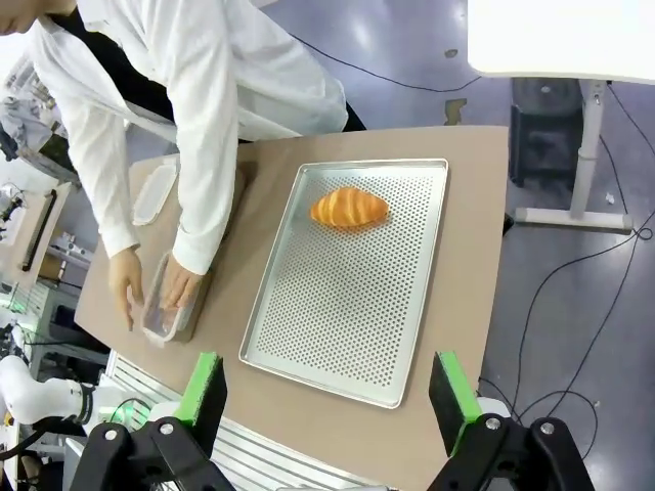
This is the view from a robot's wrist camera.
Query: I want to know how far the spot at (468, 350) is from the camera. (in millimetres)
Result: 477
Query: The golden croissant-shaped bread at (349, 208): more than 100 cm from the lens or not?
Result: nope
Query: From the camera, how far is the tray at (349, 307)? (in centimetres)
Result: 58.6
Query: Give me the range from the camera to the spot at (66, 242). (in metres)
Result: 1.726
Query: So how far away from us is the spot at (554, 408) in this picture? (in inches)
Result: 40.9
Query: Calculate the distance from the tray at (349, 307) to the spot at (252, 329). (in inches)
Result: 7.7
